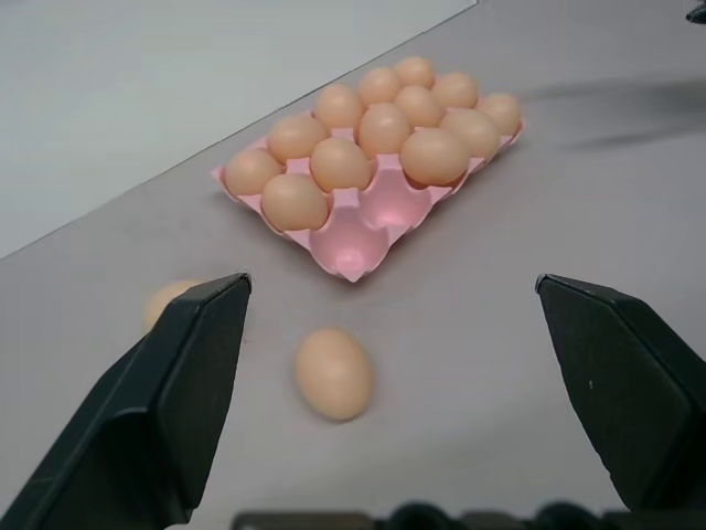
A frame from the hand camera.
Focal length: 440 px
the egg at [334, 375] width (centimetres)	3.8
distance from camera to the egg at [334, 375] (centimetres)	20.1
